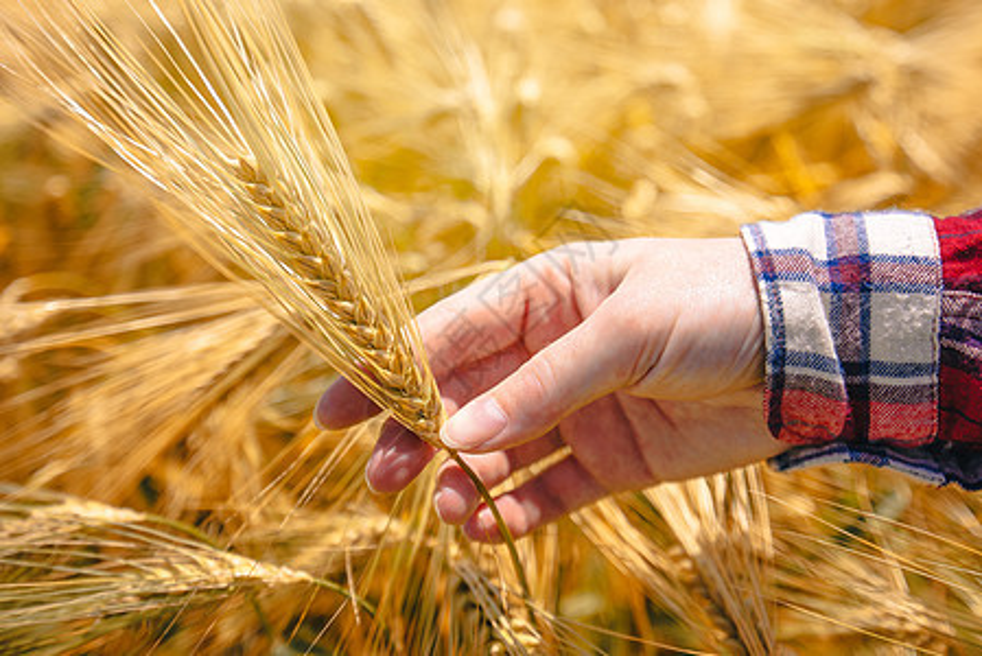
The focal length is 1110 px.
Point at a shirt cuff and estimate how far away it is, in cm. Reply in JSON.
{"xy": [851, 337], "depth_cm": 41.3}
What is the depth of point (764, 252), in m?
0.41
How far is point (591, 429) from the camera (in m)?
0.48
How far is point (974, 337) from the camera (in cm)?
40.3
